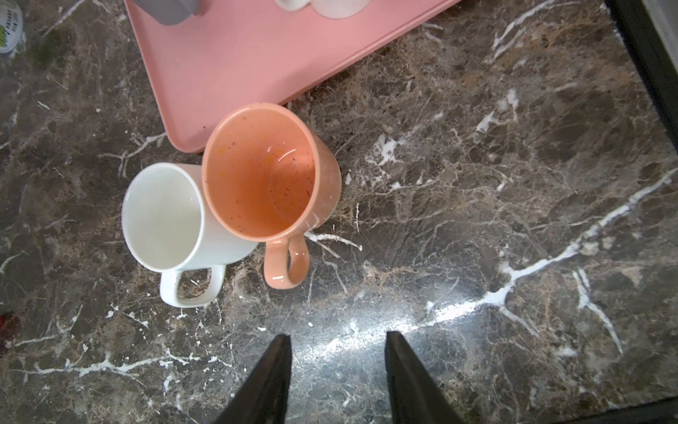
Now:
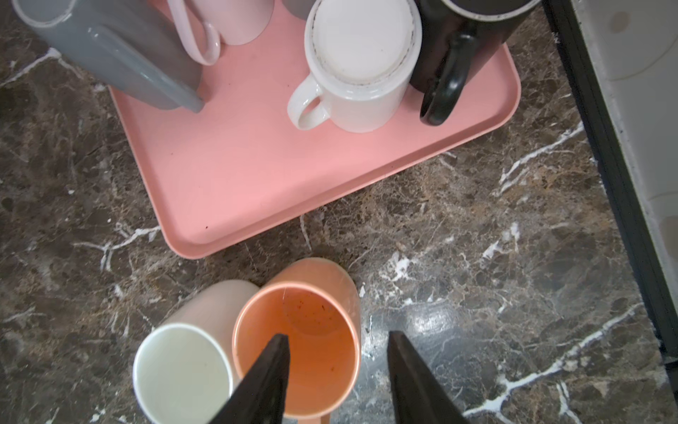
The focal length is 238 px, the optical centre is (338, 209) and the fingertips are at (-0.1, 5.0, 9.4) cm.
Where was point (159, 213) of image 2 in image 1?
[164, 117]
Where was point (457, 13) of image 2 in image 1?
out of view
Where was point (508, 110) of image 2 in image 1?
out of view
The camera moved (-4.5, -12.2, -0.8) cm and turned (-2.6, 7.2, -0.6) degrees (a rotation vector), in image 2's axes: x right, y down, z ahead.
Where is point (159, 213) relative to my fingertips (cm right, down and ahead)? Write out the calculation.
In image 1: (164, 117)
Lens distortion: small
Corrected for the turn = (164, 117) rotated by (2.6, -7.2, 0.6) degrees = (110, 91)
Parallax in y = 91 − 213 = -122 px
Pixels from centre = 91 − 209 = -118 px
Depth = (focal length × move down − pixels from centre × move ahead) / parallax = (238 × (-12.2) − (-118) × (-0.8)) / (-122) = (-2903.6 − 94.4) / (-122) = -2998 / (-122) = 24.6 cm
Right of the camera ≈ -18.7 cm
Down from the camera ≈ 0.3 cm
Offset = (right, down, depth) − fingertips = (-18.7, 0.3, 24.6) − (-0.1, 5.0, 9.4) = (-18.6, -4.7, 15.2) cm
Is that point where the fingertips would close? no
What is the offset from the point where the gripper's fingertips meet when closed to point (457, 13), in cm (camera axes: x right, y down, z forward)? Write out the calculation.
In image 1: out of view, so can't triangulate
Estimated depth ≈ 14.0 cm
Right of the camera ≈ 7.0 cm
Down from the camera ≈ -10.9 cm
Offset = (right, down, depth) − fingertips = (7.0, -10.9, 14.0) − (-0.1, 5.0, 9.4) = (7.1, -15.9, 4.6) cm
Is that point where the fingertips would close? no
